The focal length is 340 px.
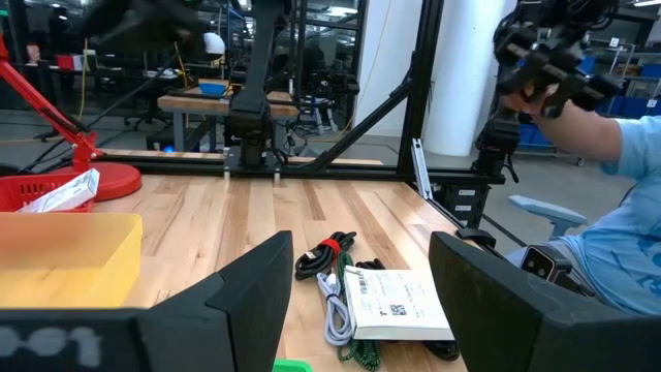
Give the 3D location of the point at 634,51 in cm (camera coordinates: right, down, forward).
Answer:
(359.4, -164.4, 394.5)

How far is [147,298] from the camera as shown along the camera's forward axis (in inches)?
13.87

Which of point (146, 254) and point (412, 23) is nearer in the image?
point (146, 254)

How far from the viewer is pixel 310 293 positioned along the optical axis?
38.7cm

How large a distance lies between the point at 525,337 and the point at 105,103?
176.74 inches

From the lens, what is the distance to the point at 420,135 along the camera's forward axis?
0.796 metres

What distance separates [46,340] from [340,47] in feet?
13.938

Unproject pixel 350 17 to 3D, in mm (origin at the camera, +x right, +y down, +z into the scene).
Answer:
(205, -1985, 3837)

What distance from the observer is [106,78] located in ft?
11.695

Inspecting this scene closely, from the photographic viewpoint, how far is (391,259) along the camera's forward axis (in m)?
0.478

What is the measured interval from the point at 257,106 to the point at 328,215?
289 mm

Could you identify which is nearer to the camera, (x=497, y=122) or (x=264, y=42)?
(x=264, y=42)

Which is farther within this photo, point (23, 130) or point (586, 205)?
point (23, 130)

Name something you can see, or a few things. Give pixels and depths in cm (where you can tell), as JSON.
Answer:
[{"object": "packet", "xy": [398, 306], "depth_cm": 30.6}, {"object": "blue shirt", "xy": [629, 238]}]

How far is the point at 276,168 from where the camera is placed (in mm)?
749

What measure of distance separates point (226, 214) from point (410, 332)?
1.247ft

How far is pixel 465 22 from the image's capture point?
143.61 inches

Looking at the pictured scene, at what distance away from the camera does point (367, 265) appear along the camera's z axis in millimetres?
406
